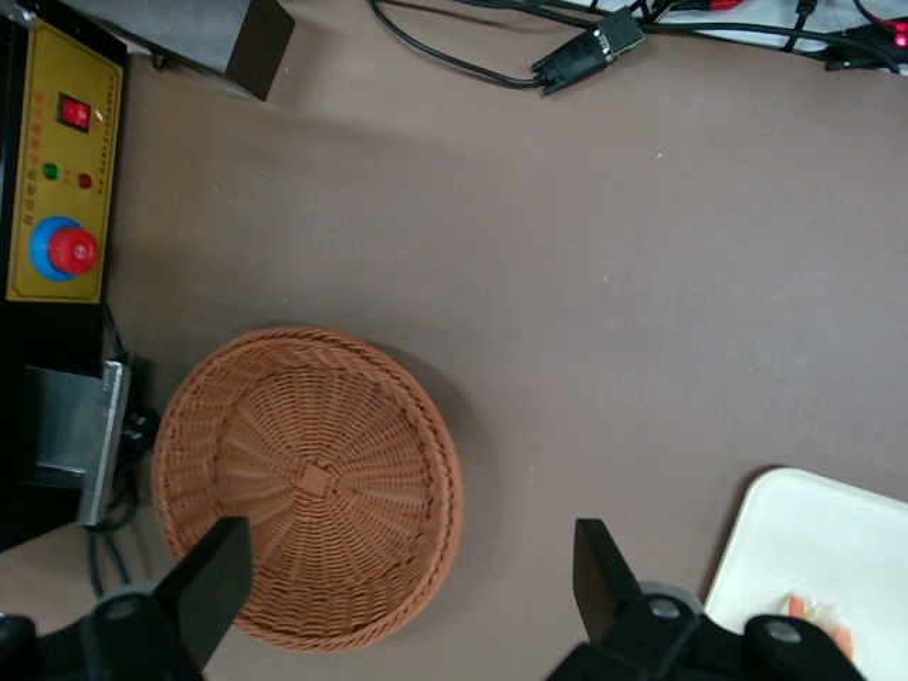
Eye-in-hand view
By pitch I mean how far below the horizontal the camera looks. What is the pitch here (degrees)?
80 degrees
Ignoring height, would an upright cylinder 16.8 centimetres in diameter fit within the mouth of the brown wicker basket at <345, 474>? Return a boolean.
true
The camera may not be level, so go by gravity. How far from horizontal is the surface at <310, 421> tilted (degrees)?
2 degrees
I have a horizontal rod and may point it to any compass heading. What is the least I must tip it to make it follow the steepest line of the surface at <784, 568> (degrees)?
1 degree
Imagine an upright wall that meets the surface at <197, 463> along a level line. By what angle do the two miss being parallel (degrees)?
36 degrees
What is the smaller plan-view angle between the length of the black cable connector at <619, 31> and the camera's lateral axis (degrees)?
27 degrees
